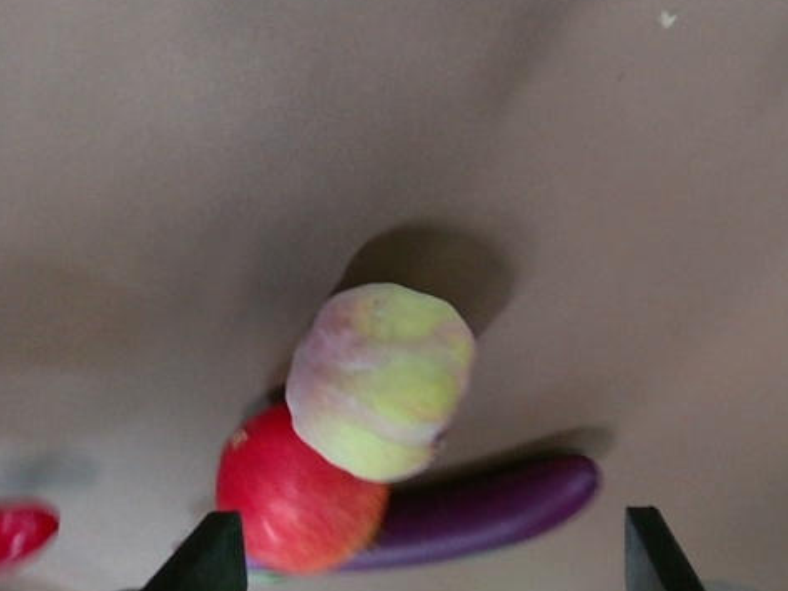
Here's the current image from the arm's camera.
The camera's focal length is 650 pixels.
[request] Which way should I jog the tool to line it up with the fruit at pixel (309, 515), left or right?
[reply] left
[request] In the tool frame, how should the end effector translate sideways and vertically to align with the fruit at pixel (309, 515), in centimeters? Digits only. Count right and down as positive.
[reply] [-6.0, 5.1]
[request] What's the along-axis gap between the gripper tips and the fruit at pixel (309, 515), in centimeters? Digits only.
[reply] 10.6
